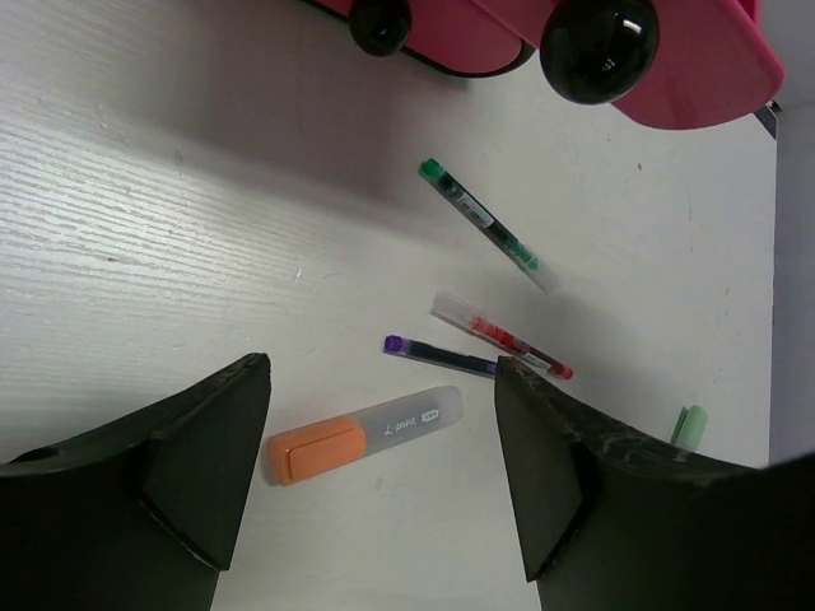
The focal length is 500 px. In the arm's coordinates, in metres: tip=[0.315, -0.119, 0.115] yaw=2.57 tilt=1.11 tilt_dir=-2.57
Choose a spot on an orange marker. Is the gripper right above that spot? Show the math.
Orange marker: pixel (303, 452)
Where the gripper would land: (243, 359)
Gap right in the image ≈ 0.024 m
Gap up in the image ≈ -0.043 m
Image right, in the arm's axes = (cos(yaw), sin(yaw)) = (cos(2.57), sin(2.57)) = (-0.841, 0.541)
Image up, in the arm's axes = (-sin(yaw), cos(yaw)) = (-0.541, -0.841)
Move = gap right × image right + gap up × image up = 0.024 × (-0.841, 0.541) + (-0.043) × (-0.541, -0.841) = (0.003, 0.049) m
Target = tip + move = (0.315, -0.119) + (0.003, 0.049) = (0.318, -0.070) m
Distance to move = √(0.003² + 0.049²) = 0.049 m
Lined up (within 0.02 m)? 0.049 ≥ 0.02, so no
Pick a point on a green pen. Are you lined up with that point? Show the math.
Green pen: pixel (451, 190)
Where the gripper would land: (243, 359)
Gap right in the image ≈ 0.122 m
Gap up in the image ≈ 0.100 m
Image right, in the arm's axes = (cos(yaw), sin(yaw)) = (cos(2.57), sin(2.57)) = (-0.841, 0.541)
Image up, in the arm's axes = (-sin(yaw), cos(yaw)) = (-0.541, -0.841)
Move = gap right × image right + gap up × image up = 0.122 × (-0.841, 0.541) + 0.100 × (-0.541, -0.841) = (-0.157, -0.018) m
Target = tip + move = (0.315, -0.119) + (-0.157, -0.018) = (0.158, -0.137) m
Distance to move = √((-0.157)² + (-0.018)²) = 0.158 m
Lined up (within 0.02 m)? 0.158 ≥ 0.02, so no
